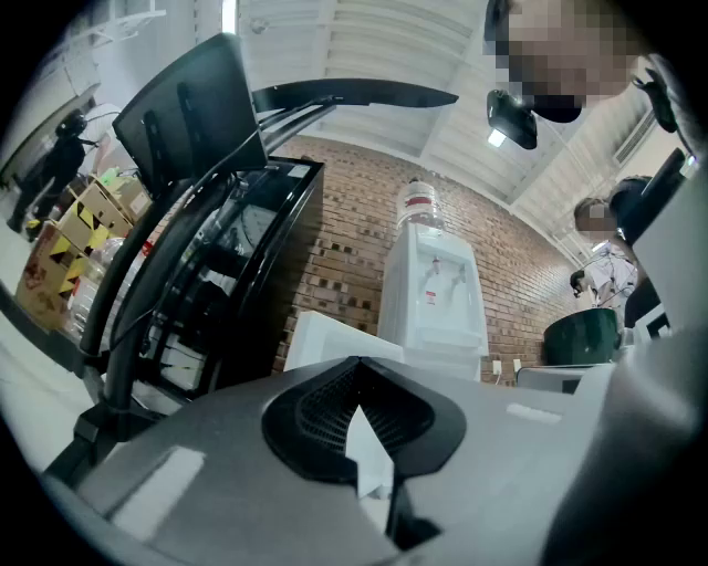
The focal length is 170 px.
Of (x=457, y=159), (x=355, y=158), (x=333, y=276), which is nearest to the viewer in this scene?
(x=333, y=276)

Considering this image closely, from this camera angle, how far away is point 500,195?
1.970 meters

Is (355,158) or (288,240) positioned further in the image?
(355,158)

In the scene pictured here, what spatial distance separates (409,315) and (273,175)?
686 millimetres

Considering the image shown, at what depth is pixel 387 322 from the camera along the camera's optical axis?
0.561m

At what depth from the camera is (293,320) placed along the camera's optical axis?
0.729 m

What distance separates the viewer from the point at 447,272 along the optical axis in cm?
54.8

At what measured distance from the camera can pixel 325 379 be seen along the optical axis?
0.076 m

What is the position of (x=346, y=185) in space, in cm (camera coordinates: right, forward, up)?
(-6.9, 122.4, 75.4)

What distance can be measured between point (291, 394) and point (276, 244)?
431 millimetres

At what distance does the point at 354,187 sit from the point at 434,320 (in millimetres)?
1176

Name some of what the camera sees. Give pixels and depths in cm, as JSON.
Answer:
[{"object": "dispenser", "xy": [433, 293], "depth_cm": 49.9}]

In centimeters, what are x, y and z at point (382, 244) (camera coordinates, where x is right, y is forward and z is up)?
(16.7, 102.0, 21.7)

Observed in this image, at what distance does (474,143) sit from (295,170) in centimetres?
244.6

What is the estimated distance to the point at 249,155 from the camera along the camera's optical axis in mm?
223

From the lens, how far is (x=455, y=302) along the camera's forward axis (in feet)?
1.642

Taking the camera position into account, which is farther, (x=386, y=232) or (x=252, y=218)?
(x=386, y=232)

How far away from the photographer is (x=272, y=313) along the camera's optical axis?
19.86 inches
